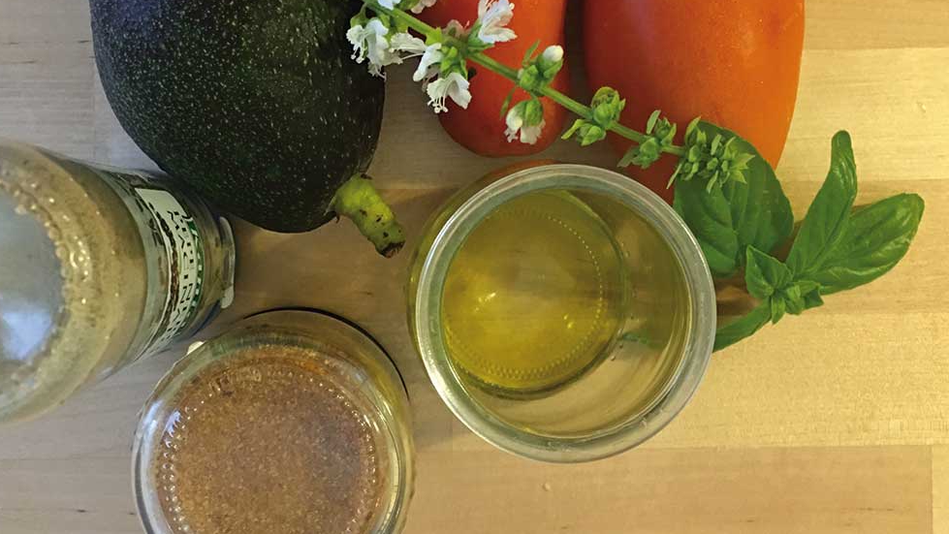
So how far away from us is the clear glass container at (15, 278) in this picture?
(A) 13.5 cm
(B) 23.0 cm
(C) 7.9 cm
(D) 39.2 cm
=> (B) 23.0 cm
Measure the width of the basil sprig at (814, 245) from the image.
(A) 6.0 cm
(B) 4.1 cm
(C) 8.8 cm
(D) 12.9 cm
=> (A) 6.0 cm
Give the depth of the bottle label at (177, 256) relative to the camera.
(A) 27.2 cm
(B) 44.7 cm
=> (A) 27.2 cm
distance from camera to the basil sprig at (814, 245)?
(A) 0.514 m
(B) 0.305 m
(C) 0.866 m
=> (B) 0.305 m
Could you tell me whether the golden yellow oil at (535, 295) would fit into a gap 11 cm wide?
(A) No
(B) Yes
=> (B) Yes
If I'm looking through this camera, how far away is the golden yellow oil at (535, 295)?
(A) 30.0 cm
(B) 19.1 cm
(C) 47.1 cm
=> (A) 30.0 cm
